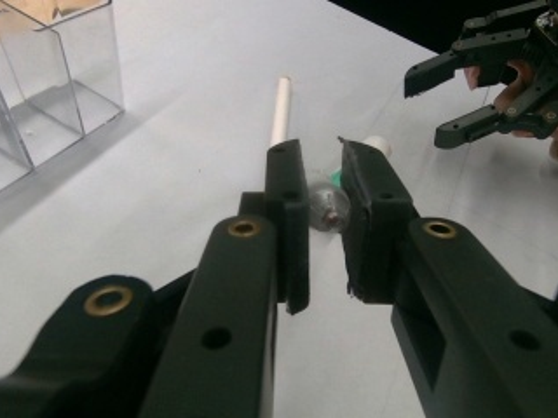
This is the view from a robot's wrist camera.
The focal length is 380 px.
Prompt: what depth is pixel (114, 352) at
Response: 0.054 metres

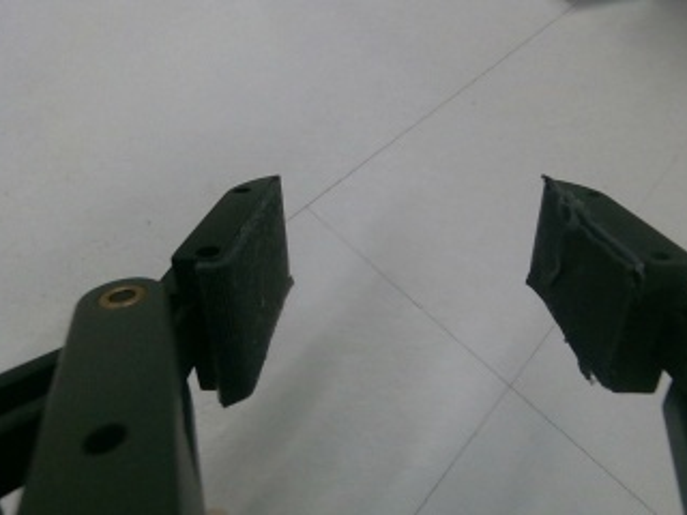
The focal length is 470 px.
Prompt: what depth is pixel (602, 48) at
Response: 0.235 metres

